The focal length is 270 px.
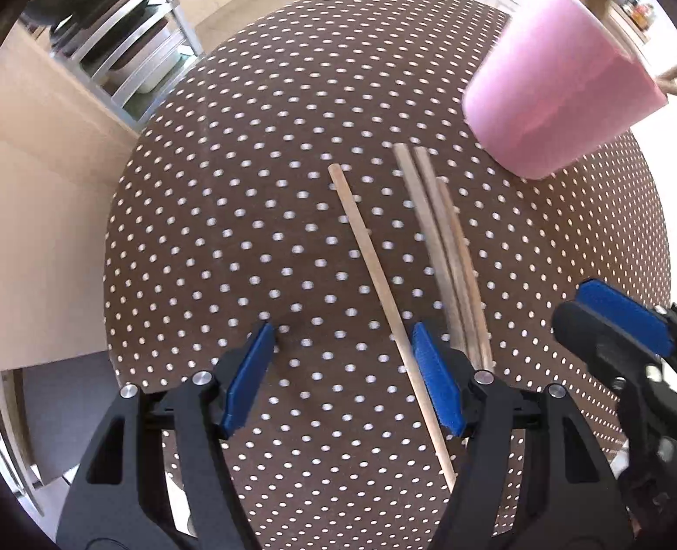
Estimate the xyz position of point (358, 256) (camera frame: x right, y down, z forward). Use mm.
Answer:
(9, -9, 122)

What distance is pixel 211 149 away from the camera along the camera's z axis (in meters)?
0.120

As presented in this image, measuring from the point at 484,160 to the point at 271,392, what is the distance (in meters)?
0.166

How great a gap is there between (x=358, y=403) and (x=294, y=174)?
0.377 feet

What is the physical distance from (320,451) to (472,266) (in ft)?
0.408

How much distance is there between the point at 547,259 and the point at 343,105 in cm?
14.8

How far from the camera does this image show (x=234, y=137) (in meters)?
0.120

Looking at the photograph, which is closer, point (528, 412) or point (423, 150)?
point (528, 412)

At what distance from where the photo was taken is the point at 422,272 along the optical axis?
0.405 feet

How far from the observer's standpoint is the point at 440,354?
95mm

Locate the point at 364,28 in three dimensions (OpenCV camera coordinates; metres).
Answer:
(0.017, -0.167, 0.125)

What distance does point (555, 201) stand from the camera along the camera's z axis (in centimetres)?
12.5

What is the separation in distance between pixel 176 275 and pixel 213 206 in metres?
0.040

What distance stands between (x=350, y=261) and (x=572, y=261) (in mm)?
146

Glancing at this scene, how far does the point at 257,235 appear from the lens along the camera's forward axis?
0.120 metres

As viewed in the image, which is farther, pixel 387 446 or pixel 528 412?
pixel 387 446

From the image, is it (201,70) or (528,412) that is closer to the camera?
(528,412)

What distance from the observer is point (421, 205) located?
0.124m

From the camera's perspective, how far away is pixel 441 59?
0.125 meters

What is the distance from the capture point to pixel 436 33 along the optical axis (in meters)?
0.125

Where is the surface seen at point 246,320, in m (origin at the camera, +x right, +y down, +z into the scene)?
(-0.043, 0.022, 0.120)
